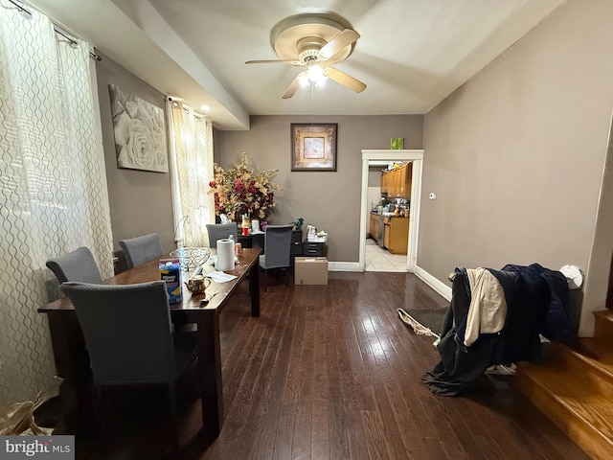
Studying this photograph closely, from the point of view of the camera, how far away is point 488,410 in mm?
1582

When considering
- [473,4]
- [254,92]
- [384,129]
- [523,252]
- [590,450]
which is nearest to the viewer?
[590,450]

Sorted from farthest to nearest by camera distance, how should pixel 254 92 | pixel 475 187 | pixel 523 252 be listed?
pixel 254 92
pixel 475 187
pixel 523 252

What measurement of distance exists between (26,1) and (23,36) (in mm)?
207

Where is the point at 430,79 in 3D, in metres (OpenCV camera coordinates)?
(1.39, -1.70, 2.84)

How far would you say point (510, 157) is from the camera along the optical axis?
7.36 feet

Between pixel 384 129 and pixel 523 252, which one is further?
pixel 384 129

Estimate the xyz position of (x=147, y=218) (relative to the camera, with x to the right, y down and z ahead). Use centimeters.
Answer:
(-166, -11, 264)

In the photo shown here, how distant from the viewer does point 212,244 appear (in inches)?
130

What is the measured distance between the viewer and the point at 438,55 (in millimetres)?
2348

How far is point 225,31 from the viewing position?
203 cm

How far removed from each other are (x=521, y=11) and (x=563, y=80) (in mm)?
586

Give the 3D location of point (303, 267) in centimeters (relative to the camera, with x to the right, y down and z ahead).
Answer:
(-5, 57, 378)

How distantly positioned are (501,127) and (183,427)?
340 cm

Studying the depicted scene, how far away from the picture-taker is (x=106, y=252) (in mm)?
2021

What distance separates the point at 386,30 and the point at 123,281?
105 inches

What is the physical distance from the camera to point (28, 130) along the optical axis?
1491 millimetres

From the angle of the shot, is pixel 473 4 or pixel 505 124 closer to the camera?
pixel 473 4

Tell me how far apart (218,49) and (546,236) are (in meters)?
3.11

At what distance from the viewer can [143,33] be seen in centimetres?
171

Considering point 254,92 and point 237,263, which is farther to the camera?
point 254,92

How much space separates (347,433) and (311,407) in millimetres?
264

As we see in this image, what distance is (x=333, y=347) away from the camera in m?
2.24
